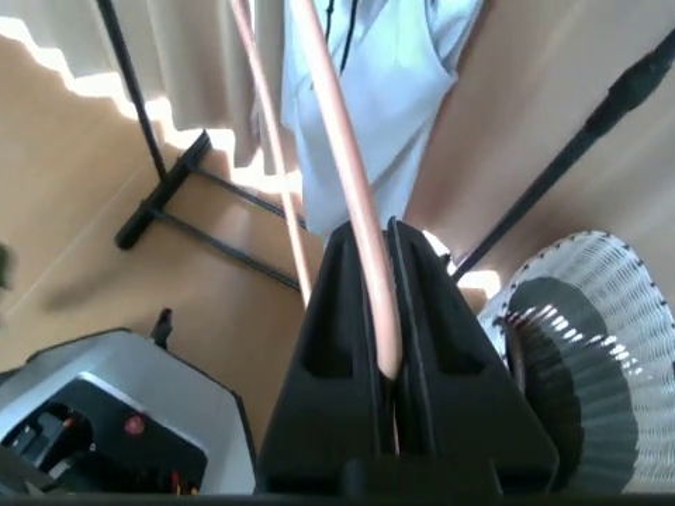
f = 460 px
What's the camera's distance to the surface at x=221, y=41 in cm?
107.8 centimeters

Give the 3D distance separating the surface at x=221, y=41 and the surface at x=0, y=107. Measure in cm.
76.9 centimeters

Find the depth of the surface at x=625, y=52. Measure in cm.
64.5 centimeters

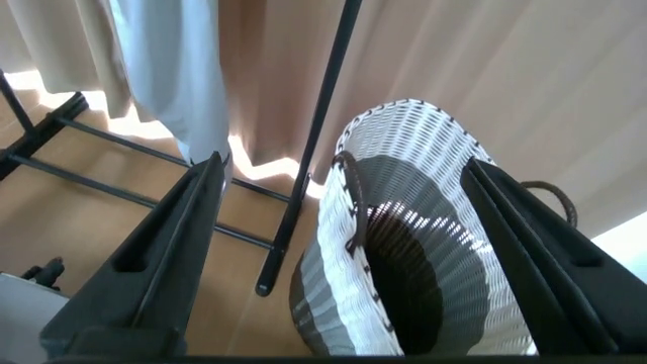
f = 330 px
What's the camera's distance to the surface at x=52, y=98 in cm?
106.1 centimeters

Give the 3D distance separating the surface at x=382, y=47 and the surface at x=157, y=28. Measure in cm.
46.5 centimeters

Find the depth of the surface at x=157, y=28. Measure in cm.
41.1 centimeters

